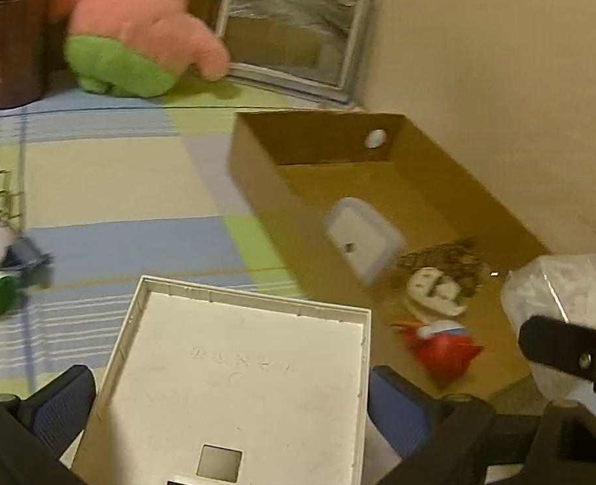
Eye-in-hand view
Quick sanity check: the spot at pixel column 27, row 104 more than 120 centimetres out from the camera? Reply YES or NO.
NO
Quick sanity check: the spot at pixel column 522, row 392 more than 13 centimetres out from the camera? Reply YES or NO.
YES
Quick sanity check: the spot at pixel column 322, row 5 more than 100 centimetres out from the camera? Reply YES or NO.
NO
